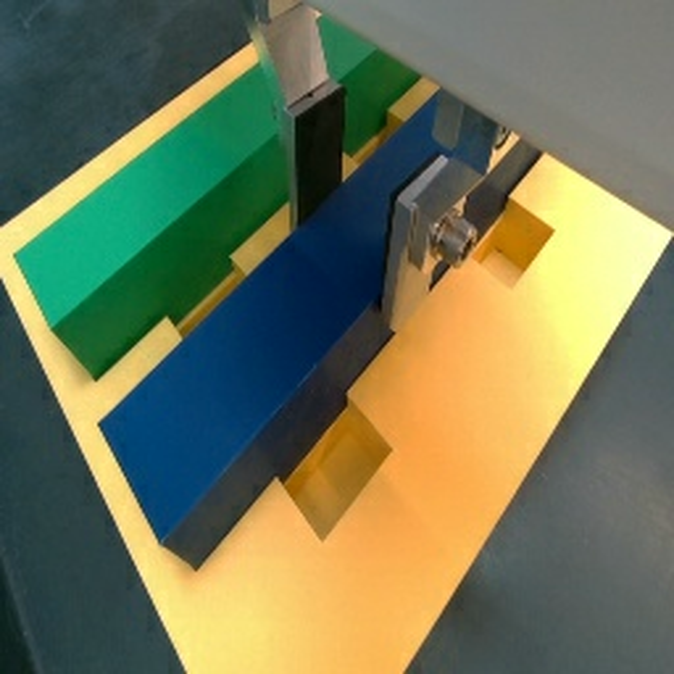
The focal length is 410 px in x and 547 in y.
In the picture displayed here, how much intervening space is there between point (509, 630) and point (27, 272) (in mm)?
211

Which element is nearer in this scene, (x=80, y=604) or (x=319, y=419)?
(x=319, y=419)

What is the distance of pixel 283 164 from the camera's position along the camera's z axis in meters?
0.182

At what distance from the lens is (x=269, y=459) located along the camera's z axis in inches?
5.02

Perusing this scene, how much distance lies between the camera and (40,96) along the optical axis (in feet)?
0.908

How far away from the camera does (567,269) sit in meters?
0.164

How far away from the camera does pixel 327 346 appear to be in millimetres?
124

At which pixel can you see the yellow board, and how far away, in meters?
(501, 396), 0.144 meters

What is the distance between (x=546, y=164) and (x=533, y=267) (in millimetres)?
49

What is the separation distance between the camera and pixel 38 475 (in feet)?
0.669

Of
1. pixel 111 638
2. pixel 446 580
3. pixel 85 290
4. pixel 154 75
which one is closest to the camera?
pixel 446 580

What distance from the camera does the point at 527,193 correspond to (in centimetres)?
18.3

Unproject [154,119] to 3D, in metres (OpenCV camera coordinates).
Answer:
(-0.097, -0.092, 0.228)

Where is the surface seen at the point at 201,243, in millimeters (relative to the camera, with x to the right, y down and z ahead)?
(-53, -30, 170)

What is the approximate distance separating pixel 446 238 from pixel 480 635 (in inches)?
4.94

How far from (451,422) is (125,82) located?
0.969ft

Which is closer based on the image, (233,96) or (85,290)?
(85,290)

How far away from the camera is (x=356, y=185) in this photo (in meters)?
0.153

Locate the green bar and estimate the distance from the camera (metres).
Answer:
(148, 211), 0.158 metres
